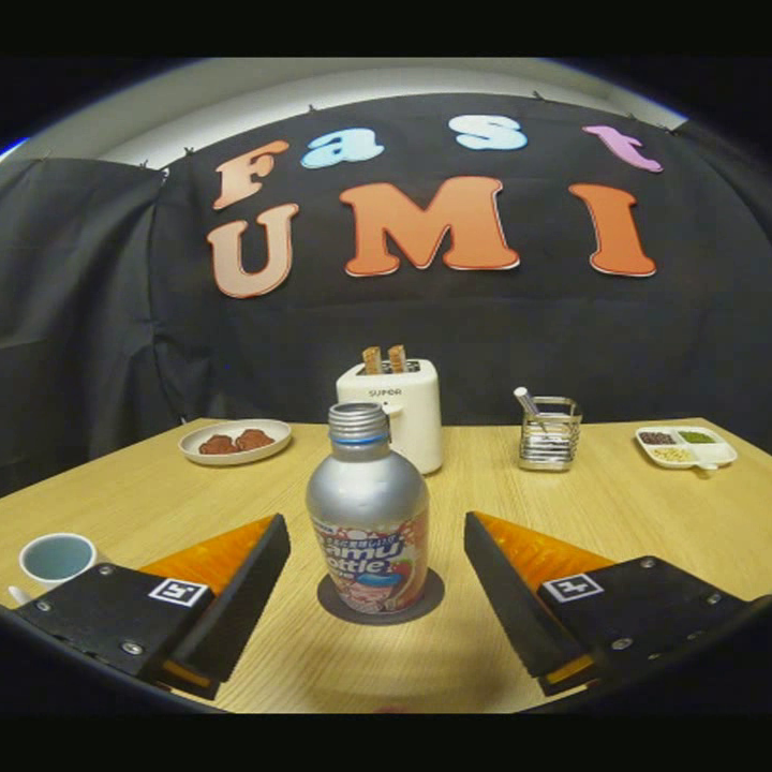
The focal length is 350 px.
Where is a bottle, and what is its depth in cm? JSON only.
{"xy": [368, 489], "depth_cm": 18.7}
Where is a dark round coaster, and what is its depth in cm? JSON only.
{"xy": [434, 591], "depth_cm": 23.7}
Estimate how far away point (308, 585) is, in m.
0.26
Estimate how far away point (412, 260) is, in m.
0.69
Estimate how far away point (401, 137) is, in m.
0.60
